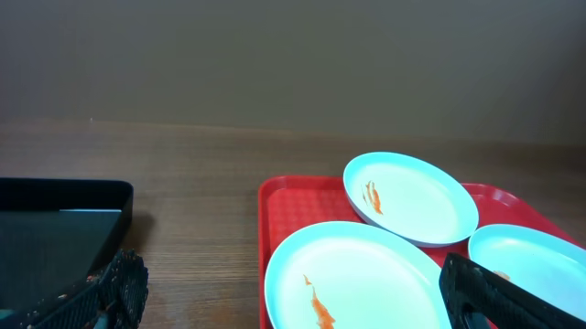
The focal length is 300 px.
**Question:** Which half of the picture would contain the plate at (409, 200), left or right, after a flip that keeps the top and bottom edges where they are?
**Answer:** left

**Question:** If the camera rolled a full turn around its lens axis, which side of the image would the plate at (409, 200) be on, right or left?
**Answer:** right

